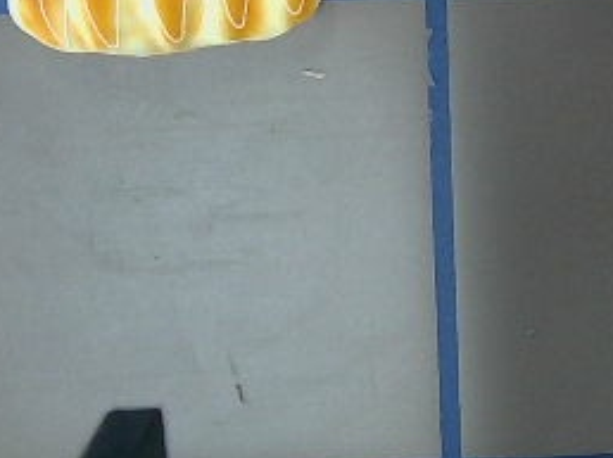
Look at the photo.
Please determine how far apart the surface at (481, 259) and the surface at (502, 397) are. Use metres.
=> 0.071 metres
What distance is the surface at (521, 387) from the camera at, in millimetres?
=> 539 millimetres
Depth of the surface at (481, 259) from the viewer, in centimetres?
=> 52.4 centimetres
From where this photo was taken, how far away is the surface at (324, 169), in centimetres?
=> 52.1 centimetres
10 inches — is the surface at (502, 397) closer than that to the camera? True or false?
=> false
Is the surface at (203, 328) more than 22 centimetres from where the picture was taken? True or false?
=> true
